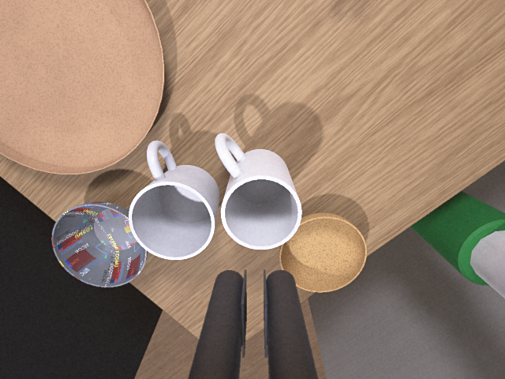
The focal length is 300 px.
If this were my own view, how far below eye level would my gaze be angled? 71 deg
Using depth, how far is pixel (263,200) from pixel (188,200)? 0.088 meters
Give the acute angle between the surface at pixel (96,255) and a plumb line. 34 deg
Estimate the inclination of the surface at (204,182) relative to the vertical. 3 deg
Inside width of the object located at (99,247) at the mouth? 0.098 meters
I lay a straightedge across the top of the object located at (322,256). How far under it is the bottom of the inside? 0.028 meters
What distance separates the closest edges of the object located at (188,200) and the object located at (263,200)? 0.013 meters
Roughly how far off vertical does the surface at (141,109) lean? 68 deg
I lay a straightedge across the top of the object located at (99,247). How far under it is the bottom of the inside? 0.043 meters
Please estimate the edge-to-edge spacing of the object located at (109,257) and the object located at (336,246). 0.146 meters
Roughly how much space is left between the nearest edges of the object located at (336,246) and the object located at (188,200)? 0.079 meters
